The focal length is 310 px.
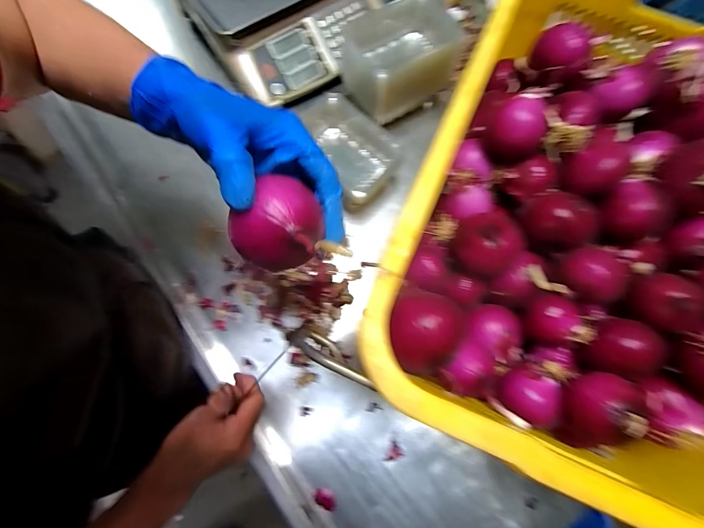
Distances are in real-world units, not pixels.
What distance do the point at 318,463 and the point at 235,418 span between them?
0.224 metres

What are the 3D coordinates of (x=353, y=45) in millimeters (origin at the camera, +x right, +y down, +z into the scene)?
(2, -451, 643)

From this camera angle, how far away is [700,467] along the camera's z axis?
1.093 feet

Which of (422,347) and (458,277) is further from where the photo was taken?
(458,277)

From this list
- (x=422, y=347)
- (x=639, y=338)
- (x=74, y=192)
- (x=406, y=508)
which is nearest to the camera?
(x=422, y=347)

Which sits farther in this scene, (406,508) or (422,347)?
(406,508)

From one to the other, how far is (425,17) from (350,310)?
56.7 centimetres

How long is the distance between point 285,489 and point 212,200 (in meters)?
0.499

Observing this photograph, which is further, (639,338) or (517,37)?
(517,37)

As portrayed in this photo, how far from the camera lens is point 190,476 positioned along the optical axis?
292 millimetres

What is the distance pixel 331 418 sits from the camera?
48.3cm

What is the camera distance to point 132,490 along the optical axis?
33.6cm

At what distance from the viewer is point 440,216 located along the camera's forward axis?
425mm

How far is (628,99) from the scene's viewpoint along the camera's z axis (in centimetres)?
41.5

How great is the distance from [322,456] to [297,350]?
16.1 cm

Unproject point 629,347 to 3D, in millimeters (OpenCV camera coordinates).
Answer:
(307, 92, 344)

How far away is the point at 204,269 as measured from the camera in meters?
0.546

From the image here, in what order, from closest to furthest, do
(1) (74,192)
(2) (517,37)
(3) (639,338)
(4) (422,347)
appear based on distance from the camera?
1. (4) (422,347)
2. (3) (639,338)
3. (2) (517,37)
4. (1) (74,192)

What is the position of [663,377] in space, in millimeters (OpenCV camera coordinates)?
(350, 127, 348)

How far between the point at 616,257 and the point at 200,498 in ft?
4.979

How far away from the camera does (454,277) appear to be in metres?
0.406

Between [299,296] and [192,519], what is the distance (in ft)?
4.014

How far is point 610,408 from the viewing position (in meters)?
0.315
